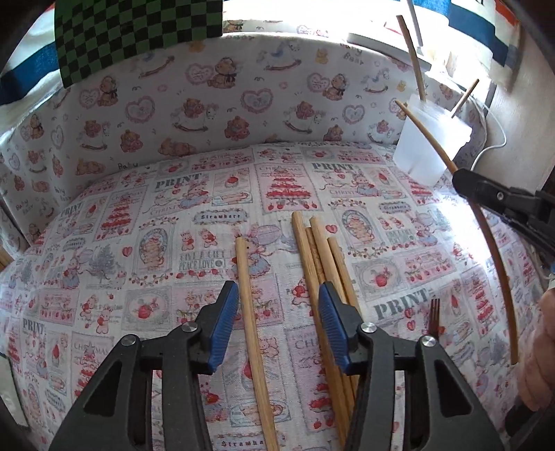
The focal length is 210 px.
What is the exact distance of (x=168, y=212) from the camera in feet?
0.575

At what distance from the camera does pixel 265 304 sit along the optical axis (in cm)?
13.2

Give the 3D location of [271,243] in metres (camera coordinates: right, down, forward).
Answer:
(-0.003, 0.009, 0.159)

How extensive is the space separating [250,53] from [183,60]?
67mm

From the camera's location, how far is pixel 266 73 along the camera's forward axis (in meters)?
0.180

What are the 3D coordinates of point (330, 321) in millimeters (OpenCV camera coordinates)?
(25, 41, 90)

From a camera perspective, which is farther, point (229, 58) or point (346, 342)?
point (229, 58)

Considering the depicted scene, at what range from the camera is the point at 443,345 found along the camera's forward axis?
11.1cm

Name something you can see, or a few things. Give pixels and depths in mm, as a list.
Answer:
- small fork [435,312]: 126 mm

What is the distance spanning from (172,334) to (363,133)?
32.2 cm

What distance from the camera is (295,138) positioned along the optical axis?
0.850ft

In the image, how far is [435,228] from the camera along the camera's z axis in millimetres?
185

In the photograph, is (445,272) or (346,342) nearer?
(346,342)

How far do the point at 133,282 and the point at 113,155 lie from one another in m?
0.175

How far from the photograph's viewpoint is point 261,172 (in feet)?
0.683

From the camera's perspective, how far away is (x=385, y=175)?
233mm

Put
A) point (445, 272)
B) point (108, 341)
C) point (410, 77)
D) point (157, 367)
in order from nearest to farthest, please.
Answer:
point (157, 367)
point (108, 341)
point (445, 272)
point (410, 77)

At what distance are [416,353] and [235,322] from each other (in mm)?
104
